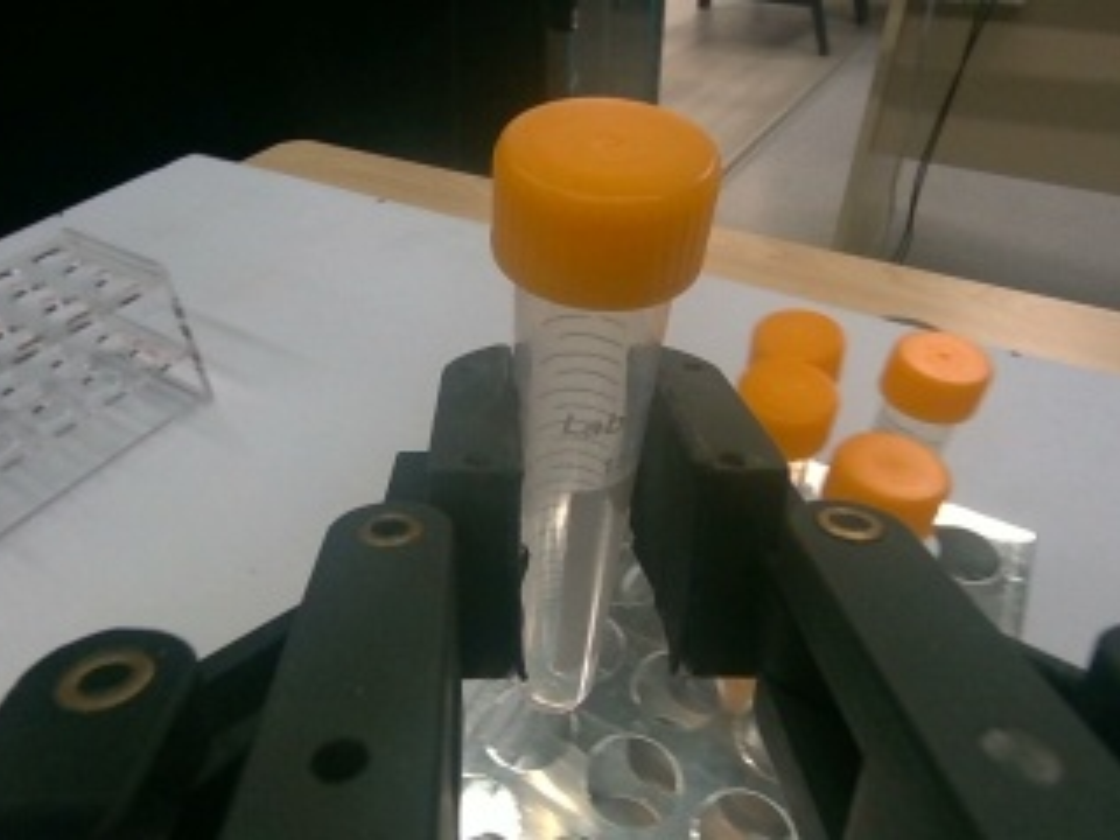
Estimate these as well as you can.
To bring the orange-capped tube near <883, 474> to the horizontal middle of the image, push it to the left.
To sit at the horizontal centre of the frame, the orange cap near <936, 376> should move left.
